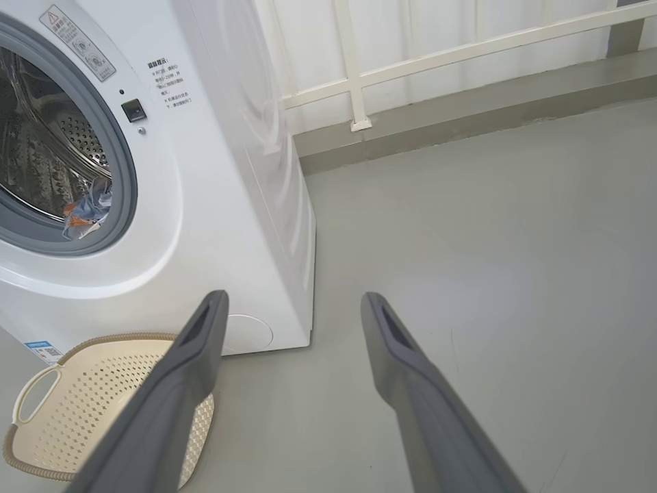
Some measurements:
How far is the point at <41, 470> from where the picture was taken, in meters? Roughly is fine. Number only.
0.41
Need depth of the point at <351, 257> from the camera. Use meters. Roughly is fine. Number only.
0.74
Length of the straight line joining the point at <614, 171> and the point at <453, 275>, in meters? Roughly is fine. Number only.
0.45
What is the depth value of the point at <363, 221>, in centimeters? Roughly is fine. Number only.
84
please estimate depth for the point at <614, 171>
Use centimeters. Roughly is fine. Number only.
77
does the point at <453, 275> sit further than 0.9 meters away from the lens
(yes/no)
No.
